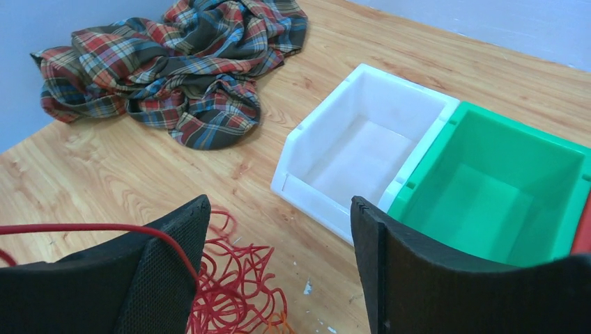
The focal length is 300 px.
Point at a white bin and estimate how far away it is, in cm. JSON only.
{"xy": [355, 147], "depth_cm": 38.4}
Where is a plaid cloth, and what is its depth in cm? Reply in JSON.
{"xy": [169, 72], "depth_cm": 40.4}
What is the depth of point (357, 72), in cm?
35.2
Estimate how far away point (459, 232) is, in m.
0.307
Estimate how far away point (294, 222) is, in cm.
33.6
